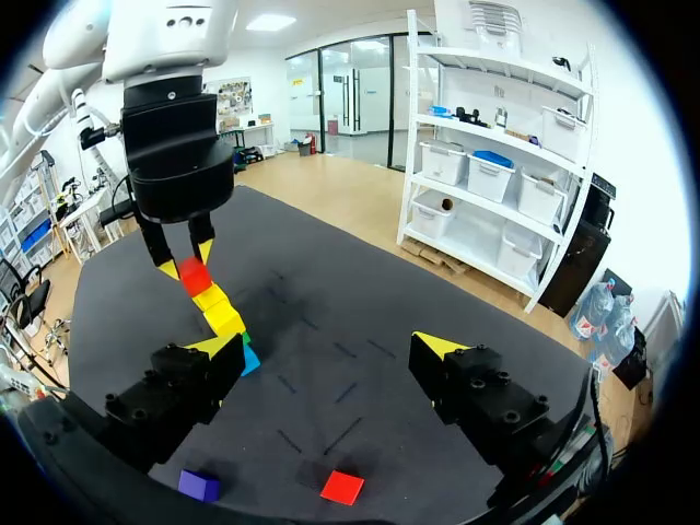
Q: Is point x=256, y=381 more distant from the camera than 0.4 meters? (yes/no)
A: No
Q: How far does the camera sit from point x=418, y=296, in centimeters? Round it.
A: 35
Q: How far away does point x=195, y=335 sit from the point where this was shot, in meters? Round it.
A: 0.28
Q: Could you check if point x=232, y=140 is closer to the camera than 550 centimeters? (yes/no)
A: Yes
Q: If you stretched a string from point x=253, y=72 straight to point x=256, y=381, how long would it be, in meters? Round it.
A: 4.59
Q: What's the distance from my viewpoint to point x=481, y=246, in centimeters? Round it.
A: 141
